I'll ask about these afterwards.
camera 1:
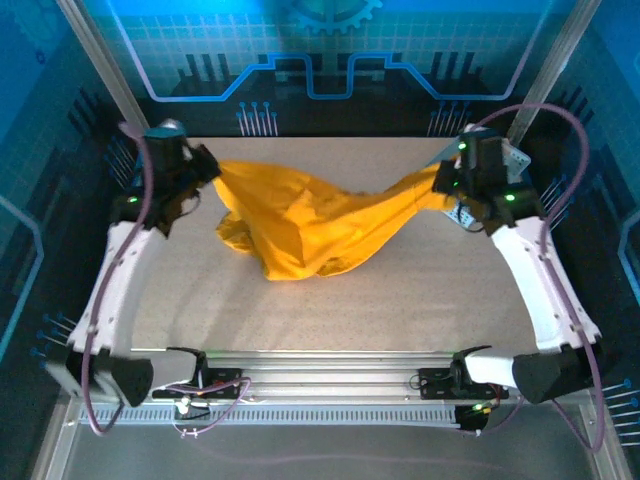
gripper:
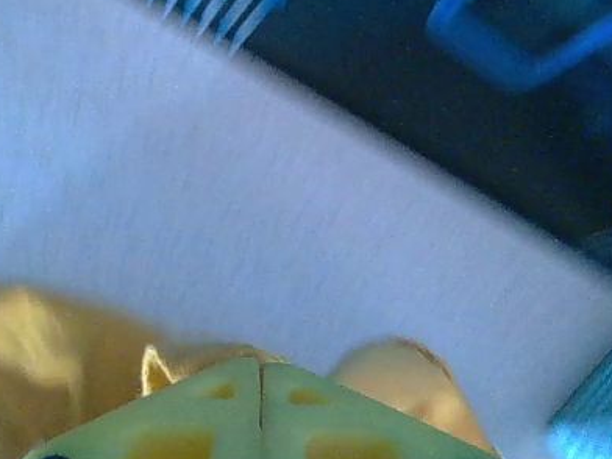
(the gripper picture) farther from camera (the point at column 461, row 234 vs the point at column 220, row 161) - The point at column 461, row 234
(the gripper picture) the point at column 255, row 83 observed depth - 57 centimeters
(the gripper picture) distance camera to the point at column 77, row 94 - 46 centimeters
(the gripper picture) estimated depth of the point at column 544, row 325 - 70 centimeters
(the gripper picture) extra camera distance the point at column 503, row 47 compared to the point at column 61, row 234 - 12 centimeters
